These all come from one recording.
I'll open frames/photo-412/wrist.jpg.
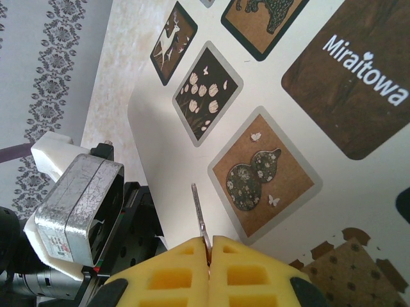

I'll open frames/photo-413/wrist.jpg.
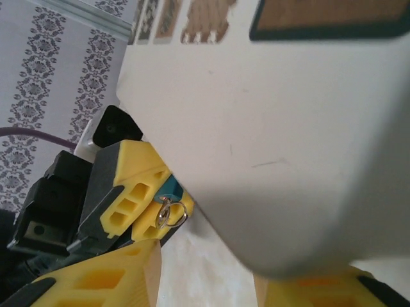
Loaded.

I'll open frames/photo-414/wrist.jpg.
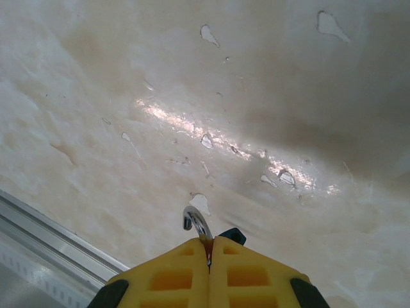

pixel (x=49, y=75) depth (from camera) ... 6.4 inches
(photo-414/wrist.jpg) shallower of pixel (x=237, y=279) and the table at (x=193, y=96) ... pixel (x=237, y=279)
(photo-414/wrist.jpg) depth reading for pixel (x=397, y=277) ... 5.2 inches
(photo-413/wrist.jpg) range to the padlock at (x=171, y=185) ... 5.7 inches
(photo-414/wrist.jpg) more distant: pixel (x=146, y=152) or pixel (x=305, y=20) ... pixel (x=146, y=152)
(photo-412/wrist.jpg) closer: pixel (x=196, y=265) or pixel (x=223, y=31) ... pixel (x=196, y=265)
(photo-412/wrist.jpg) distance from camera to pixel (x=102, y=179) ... 4.7 inches
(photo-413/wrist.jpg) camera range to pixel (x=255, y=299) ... 6.1 inches
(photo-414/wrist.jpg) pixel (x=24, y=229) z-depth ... 10.2 inches
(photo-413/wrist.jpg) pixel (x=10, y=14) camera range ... 24.4 inches
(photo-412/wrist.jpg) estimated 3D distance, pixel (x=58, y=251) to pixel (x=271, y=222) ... 3.8 inches
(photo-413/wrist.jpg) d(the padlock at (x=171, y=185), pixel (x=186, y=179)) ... 2.5 inches
